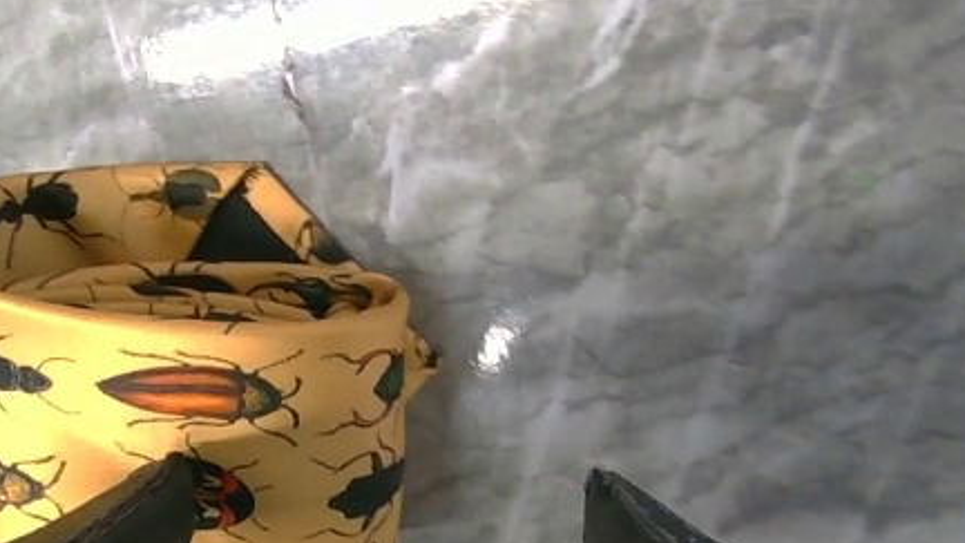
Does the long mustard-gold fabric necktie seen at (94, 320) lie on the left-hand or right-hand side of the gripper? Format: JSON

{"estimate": "left"}

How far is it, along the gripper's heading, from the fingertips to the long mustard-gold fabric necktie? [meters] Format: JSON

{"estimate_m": 0.010}

